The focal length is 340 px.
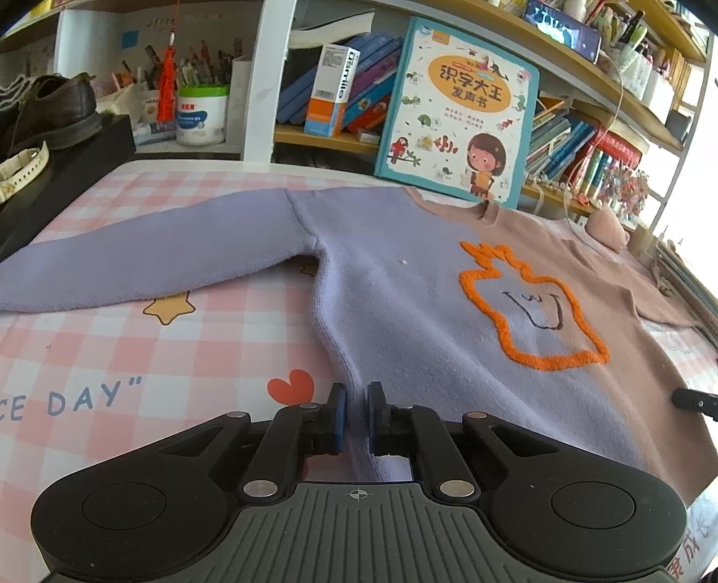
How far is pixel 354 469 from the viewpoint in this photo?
130 millimetres

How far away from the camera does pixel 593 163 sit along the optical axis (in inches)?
22.60

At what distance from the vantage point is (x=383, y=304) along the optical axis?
0.215 m

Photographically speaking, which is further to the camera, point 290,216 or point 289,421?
point 290,216

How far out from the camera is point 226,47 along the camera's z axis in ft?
1.531

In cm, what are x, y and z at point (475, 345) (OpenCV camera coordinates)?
(7.8, 2.4, 21.6)

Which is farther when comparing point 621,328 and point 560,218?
point 560,218

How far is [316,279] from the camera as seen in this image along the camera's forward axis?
229mm

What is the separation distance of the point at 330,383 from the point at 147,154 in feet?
1.693

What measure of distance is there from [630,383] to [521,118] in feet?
1.466

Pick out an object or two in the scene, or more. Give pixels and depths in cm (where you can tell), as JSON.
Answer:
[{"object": "pink checked cloth", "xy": [134, 359], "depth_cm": 15.5}, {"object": "shoe", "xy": [54, 111]}, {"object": "small sweater", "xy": [403, 287], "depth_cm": 24.8}]

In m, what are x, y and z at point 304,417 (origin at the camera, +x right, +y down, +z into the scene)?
(-0.016, 0.031, 0.092)

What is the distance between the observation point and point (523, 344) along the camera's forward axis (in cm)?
22.7

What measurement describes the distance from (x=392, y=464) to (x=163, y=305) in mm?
168

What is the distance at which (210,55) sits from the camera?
46.3 centimetres

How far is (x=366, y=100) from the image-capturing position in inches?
18.37

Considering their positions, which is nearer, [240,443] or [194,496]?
[194,496]

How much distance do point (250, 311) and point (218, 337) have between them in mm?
29
